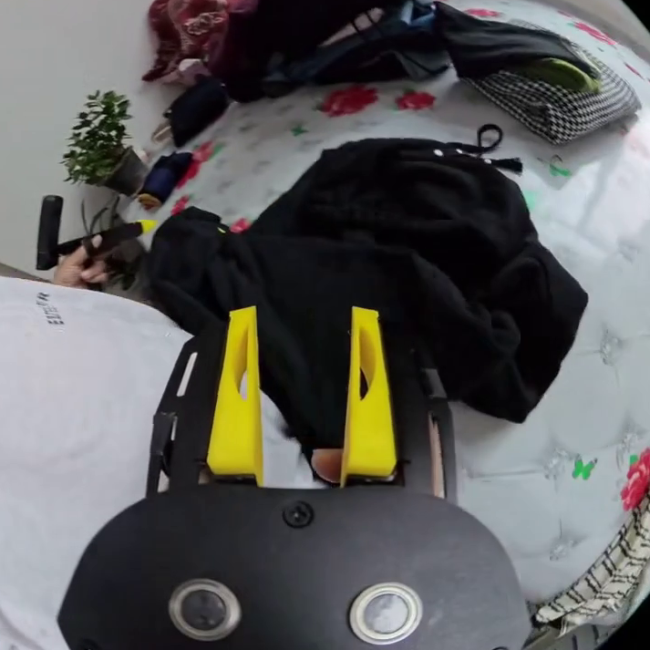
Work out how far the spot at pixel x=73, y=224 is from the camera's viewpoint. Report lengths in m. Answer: About 1.101m.
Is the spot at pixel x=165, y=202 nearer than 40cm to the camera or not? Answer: No.
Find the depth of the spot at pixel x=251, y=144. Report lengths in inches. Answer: About 28.6in.
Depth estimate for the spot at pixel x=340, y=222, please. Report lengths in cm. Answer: About 41.3cm.
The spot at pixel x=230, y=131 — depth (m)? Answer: About 0.823m.
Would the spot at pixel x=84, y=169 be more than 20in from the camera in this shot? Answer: Yes.
